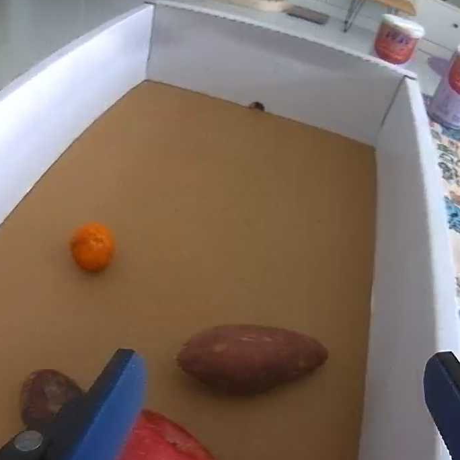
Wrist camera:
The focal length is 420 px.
- For a 60 millimeters opening, is the reddish-brown sweet potato at column 233, row 358 narrow enough? Yes or no?
- Yes.
- Give me the depth of the reddish-brown sweet potato at column 233, row 358. Use millimetres.
- Around 233 millimeters.
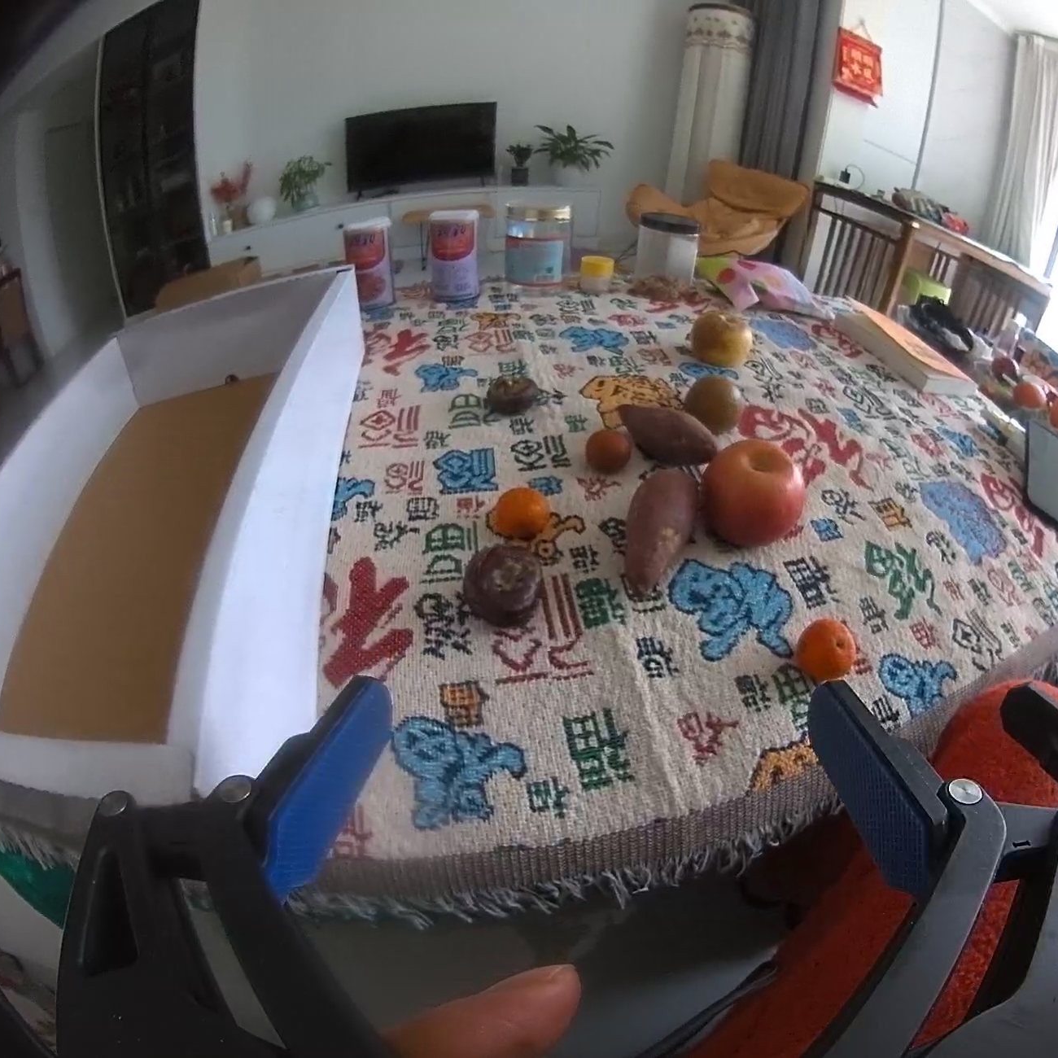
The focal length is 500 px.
- Give me the depth of the red apple at column 754, row 490. Use millimetres.
- Around 285 millimeters.
